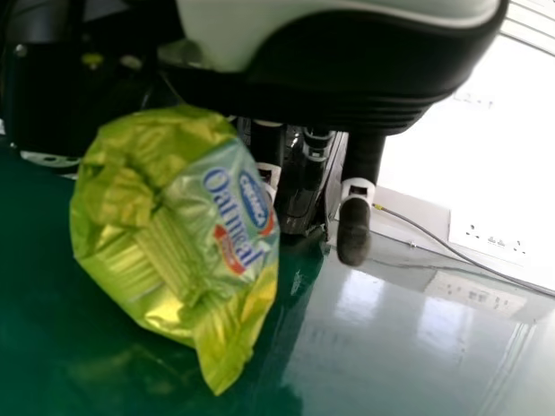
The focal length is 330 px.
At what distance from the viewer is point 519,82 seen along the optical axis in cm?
58.5

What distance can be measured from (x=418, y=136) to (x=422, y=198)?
0.14 metres

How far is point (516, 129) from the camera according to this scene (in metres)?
0.60

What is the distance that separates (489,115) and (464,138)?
0.09 metres

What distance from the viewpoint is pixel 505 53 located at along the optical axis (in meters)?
0.59

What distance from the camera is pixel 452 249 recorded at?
0.57 m

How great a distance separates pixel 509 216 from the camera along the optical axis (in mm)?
602

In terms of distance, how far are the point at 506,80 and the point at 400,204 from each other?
1.295 ft

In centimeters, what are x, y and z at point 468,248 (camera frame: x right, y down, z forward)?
(36.9, 8.4, 56.8)

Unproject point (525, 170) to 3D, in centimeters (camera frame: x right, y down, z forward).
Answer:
(55.7, -7.7, 59.9)

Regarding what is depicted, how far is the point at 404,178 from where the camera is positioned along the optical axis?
66.7cm

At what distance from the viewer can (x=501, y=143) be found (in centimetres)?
61.2

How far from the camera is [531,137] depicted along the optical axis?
1.940 feet

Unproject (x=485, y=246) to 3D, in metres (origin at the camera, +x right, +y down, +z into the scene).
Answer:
(0.411, 0.081, 0.568)

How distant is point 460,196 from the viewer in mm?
639

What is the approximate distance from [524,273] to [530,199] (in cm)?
18.4

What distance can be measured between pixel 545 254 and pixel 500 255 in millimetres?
123
